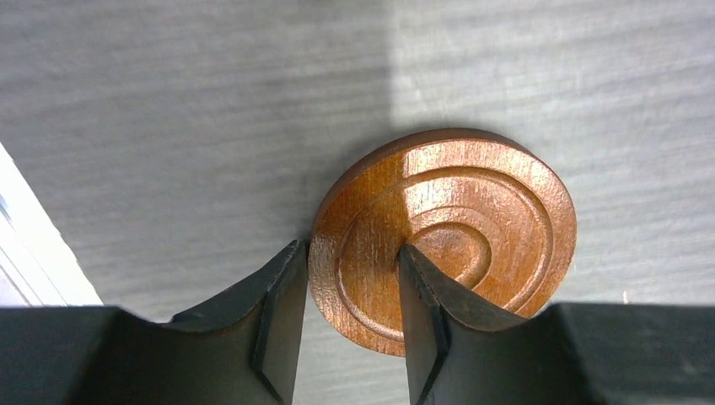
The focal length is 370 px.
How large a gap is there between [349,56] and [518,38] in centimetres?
5.5

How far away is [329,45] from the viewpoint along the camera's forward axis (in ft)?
0.374

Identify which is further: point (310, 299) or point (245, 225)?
point (310, 299)

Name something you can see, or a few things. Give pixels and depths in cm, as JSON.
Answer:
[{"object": "ringed coaster", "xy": [472, 212], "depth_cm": 13.7}]

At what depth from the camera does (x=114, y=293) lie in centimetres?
15.6

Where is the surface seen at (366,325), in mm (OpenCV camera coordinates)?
(4, 52, 158)

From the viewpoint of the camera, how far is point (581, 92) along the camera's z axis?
12.7 cm

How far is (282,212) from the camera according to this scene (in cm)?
14.2

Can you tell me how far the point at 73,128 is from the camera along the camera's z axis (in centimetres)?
12.1

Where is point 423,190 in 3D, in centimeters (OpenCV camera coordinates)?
(2.4, -0.5, 13.1)

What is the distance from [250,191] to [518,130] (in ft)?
0.332

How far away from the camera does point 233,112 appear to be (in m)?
0.122

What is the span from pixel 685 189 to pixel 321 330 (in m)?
0.170

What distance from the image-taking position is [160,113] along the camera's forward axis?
12.1 centimetres

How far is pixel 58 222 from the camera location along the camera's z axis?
138mm

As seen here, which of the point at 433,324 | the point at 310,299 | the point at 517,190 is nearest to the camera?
the point at 433,324

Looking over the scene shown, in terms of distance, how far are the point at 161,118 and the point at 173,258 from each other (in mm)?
59

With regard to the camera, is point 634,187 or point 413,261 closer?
point 413,261
